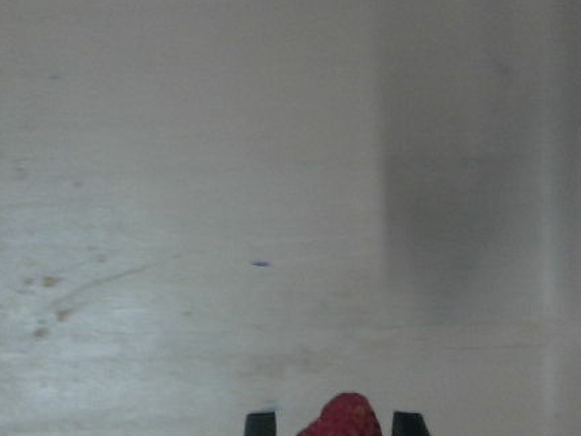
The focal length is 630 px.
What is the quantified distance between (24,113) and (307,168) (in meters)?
0.109

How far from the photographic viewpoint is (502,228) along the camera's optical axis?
0.791 feet

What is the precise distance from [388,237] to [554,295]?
0.228 ft

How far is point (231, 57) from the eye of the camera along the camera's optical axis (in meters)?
0.233

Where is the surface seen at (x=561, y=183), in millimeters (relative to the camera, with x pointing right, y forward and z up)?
(103, 239, 13)

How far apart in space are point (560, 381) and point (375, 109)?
5.14 inches

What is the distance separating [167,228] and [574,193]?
0.514ft

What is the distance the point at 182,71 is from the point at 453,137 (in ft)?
0.344

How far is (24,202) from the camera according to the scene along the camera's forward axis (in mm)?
241

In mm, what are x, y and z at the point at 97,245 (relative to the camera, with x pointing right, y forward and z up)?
(-75, 243, -11)

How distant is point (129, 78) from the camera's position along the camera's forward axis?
0.770 feet

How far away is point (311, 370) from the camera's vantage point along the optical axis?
24.9cm

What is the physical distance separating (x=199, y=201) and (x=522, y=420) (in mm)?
156

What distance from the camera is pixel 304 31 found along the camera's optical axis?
23.2 cm

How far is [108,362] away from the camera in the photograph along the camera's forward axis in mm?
249

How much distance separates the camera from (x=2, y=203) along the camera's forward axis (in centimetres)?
24.1

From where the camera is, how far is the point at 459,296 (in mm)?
244

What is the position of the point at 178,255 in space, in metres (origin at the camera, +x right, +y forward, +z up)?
(-0.044, 0.243, -0.014)
